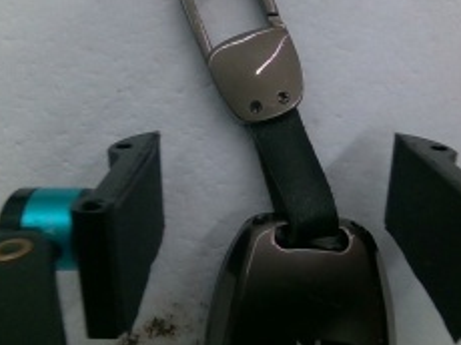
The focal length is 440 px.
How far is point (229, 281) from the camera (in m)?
0.093
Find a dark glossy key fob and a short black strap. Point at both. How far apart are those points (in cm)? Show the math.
Dark glossy key fob: at (297, 319), depth ≈ 8.8 cm
Short black strap: at (301, 191), depth ≈ 9.4 cm
Difference across the image ≈ 2.6 cm
Depth difference = 9.4 - 8.8 = 0.6 cm
Straight-line distance = sqrt(difference across the image^2 + depth difference^2) = sqrt(2.6^2 + 0.6^2) = 2.7 cm
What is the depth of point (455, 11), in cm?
11.2
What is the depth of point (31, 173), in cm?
10.7
